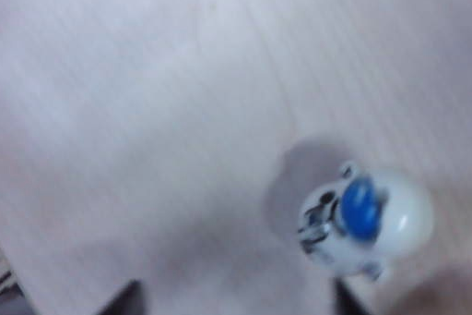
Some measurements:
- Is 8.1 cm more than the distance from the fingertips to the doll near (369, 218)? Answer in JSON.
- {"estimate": true}
